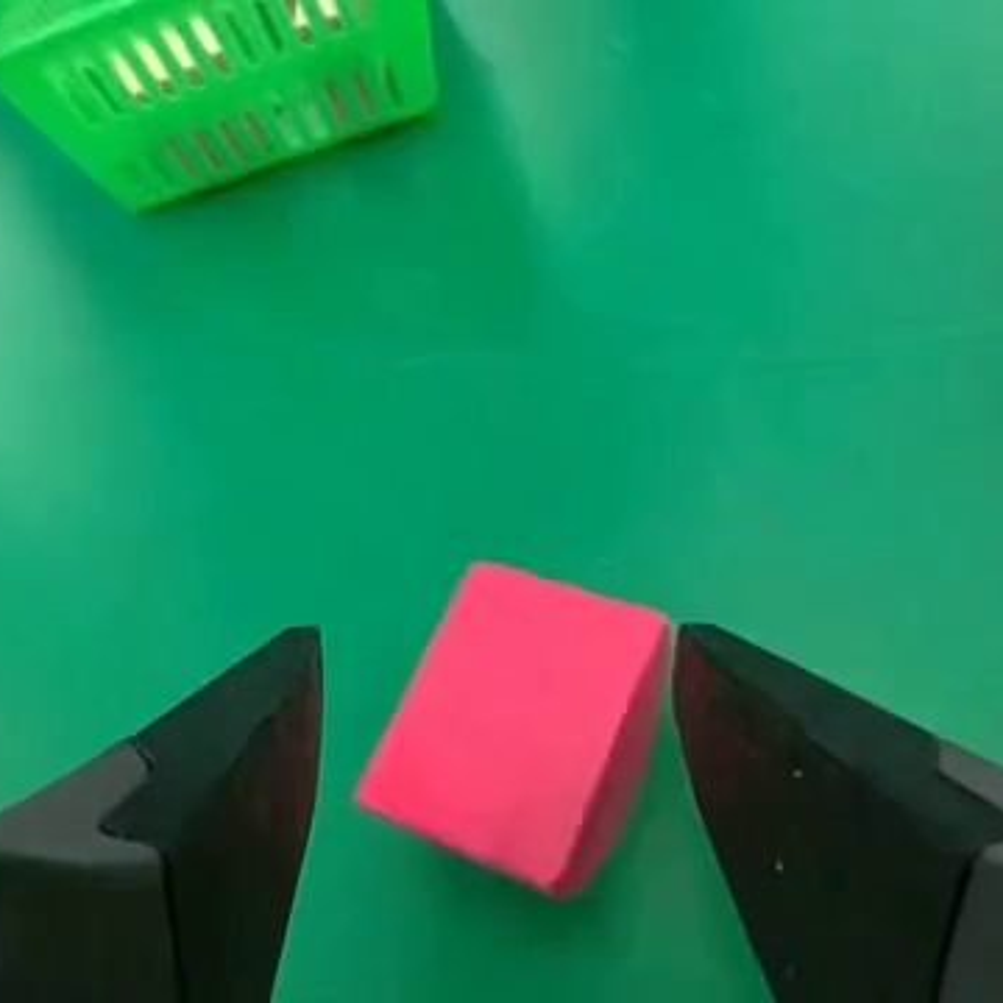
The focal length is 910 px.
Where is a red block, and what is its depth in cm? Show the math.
Pixel: (516, 731)
Edges: (466, 857), (592, 593)
Apparent size = √((592 − 466)² + (857 − 593)²) = 293 px
Actual size ≈ 3.9 cm
Distance from the camera = focal length × actual size / apparent size = 910 × 3.9 / 293 = 12.1 cm
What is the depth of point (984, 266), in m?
0.157
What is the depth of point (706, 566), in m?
0.144
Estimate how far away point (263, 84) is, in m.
0.216
